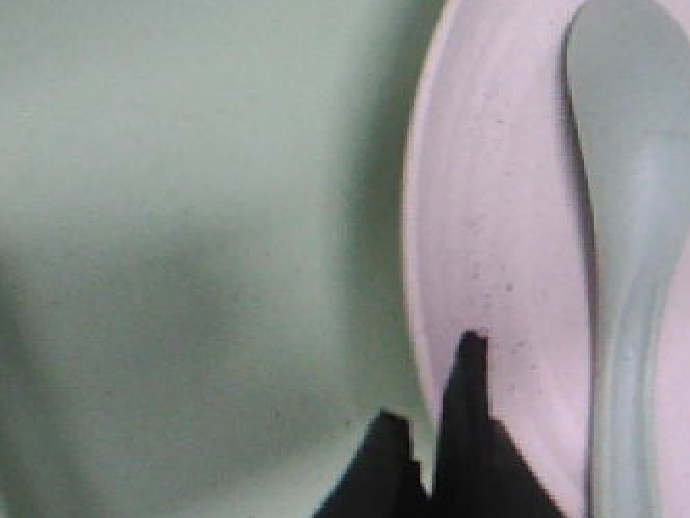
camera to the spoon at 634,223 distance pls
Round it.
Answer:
23 centimeters
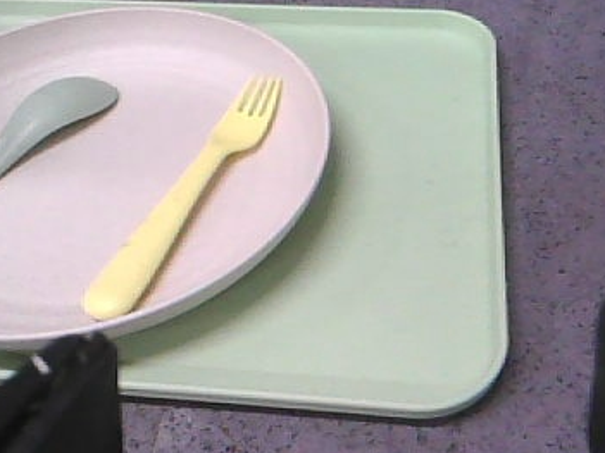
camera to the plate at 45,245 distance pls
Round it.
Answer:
39 centimeters
